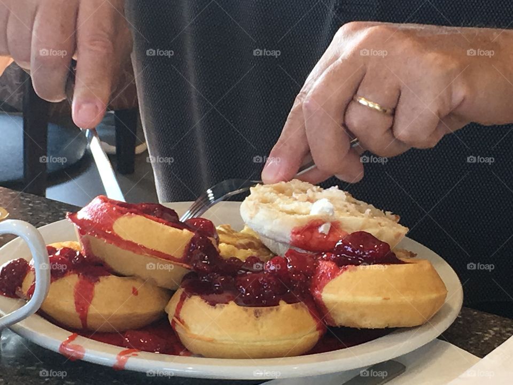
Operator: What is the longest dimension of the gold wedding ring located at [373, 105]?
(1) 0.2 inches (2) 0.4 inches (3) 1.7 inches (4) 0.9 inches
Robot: 4
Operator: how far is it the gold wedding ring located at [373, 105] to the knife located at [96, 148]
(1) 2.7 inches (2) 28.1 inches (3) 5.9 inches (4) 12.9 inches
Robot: 3
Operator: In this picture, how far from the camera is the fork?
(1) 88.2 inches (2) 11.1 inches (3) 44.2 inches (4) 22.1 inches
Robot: 4
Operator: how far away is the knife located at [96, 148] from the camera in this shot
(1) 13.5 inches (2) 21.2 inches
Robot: 2
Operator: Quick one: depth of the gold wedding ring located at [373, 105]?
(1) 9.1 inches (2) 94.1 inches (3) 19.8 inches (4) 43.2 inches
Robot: 3
